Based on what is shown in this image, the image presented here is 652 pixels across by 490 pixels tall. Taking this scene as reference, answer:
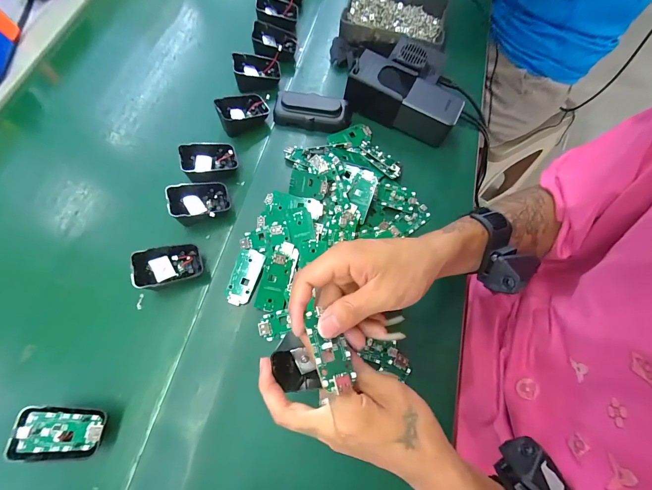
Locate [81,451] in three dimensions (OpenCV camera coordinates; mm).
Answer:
(-227, 192, 282)

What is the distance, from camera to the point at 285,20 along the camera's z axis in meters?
0.499

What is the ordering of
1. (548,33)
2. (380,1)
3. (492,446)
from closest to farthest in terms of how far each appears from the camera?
(492,446), (380,1), (548,33)

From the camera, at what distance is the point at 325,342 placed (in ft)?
0.750

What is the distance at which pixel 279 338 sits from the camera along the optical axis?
0.335m

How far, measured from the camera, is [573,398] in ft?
0.948

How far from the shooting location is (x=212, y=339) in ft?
1.067

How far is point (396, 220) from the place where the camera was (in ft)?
1.297

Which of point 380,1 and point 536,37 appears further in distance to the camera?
point 536,37

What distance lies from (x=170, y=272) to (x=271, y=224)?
12.6 cm

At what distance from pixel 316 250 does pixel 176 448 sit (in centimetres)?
24.3

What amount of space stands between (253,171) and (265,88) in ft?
0.486

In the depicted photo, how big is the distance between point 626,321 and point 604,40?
638 millimetres

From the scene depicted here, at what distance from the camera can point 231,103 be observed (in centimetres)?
42.7

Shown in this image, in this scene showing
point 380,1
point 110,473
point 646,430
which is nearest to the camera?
point 646,430

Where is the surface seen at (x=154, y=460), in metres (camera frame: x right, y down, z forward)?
(-0.169, 0.212, 0.298)

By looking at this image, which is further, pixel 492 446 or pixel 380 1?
pixel 380 1

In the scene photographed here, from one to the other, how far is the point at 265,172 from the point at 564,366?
0.406m

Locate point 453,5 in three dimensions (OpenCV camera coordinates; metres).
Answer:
(0.228, -0.427, 0.540)

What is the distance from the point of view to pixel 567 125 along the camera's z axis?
2.649ft

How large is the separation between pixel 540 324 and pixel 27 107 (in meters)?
0.883

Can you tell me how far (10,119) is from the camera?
1.726 ft
